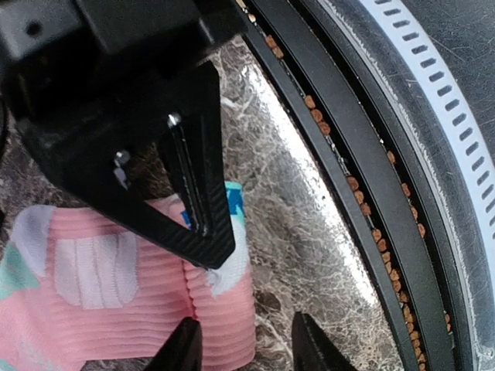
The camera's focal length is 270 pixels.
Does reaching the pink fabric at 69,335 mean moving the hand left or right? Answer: left
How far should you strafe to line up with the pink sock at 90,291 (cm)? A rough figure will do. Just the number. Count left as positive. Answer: 8
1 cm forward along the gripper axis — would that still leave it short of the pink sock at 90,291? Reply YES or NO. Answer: YES
